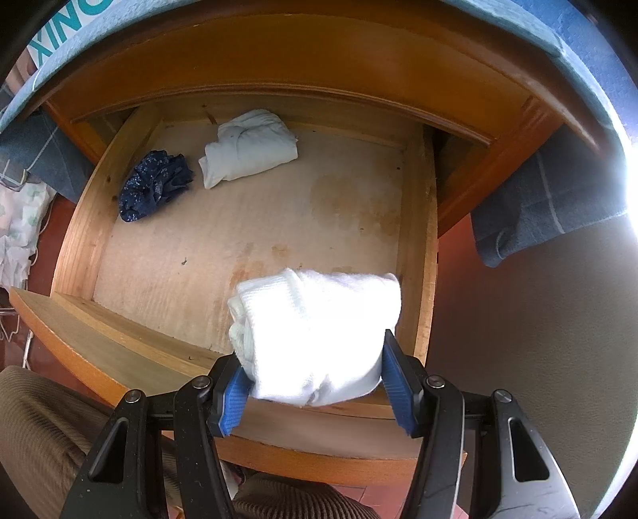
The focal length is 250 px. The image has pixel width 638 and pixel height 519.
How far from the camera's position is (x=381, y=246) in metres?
0.239

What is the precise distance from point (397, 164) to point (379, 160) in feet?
0.075

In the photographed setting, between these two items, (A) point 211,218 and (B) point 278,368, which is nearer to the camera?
(B) point 278,368

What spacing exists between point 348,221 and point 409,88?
158 millimetres

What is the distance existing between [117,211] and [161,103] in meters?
0.156

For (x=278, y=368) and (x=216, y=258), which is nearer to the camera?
(x=278, y=368)

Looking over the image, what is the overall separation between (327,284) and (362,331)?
0.077ft

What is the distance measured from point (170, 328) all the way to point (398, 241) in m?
0.250

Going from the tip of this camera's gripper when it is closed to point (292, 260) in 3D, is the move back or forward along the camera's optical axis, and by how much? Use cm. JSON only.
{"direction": "forward", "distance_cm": 10.4}

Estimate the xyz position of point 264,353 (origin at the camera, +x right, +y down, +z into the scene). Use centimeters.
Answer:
(-1.9, 2.9, 8.1)

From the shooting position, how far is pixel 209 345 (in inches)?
8.29

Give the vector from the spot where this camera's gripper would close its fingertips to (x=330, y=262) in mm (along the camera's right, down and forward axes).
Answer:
(10, -44, 104)

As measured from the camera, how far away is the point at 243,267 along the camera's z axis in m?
0.230

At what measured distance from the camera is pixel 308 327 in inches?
3.43

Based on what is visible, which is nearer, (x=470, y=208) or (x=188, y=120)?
(x=470, y=208)

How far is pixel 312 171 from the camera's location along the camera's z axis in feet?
0.843

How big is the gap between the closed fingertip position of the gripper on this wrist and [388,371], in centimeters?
4.8

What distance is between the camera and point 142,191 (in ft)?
0.691

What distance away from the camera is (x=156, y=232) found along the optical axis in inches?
9.24

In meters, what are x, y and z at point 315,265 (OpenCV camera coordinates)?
(-0.003, -0.005, 0.232)

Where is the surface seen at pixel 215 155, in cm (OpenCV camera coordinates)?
(-10.8, -12.1, 21.9)

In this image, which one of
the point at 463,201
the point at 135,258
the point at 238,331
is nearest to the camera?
the point at 238,331

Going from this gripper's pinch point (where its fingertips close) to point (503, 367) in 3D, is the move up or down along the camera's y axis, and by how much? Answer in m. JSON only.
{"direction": "down", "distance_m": 0.074}

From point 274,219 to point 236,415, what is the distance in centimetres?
19.9

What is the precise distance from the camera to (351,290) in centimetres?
10.0

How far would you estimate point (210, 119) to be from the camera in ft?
0.843

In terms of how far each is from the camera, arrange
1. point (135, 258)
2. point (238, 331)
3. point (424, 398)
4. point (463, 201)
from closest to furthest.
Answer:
point (424, 398), point (238, 331), point (463, 201), point (135, 258)
